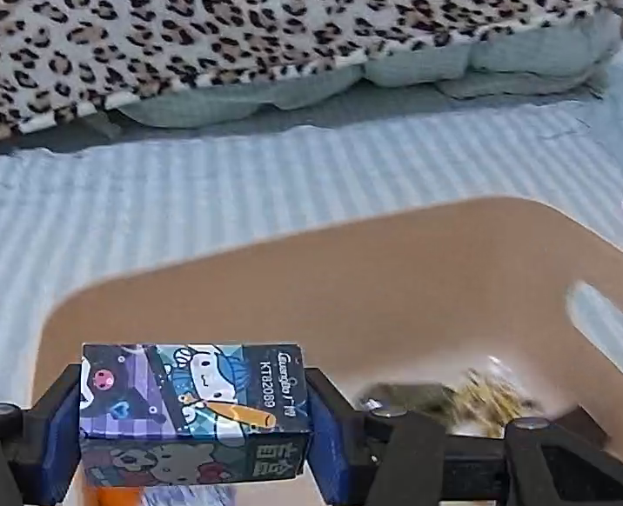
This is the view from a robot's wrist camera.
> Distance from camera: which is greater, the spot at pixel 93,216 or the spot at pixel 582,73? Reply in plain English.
The spot at pixel 582,73 is the more distant one.
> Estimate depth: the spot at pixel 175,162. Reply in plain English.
Approximately 671 mm.
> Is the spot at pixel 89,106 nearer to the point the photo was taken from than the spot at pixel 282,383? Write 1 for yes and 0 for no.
0
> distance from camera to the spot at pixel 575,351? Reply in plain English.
The depth is 368 mm.
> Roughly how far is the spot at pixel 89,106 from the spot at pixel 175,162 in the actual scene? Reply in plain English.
Around 121 mm.
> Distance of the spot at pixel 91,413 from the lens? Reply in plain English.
Roughly 121 mm from the viewpoint.
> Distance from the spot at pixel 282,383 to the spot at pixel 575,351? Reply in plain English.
Best guess: 289 mm.
